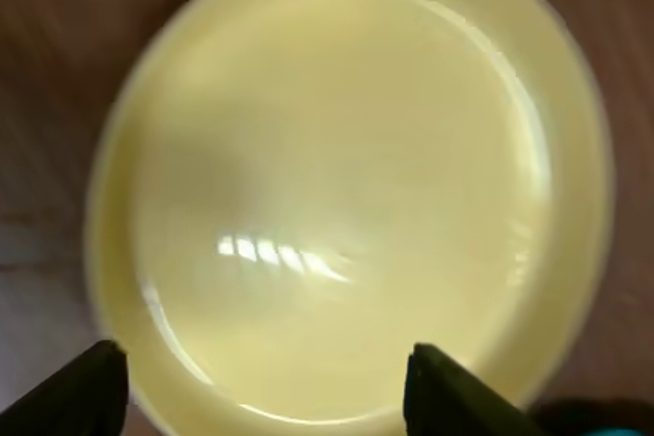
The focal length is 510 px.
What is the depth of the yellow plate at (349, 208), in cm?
18.3
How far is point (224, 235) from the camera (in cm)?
17.6
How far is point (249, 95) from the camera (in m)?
0.17
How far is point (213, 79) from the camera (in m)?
0.17
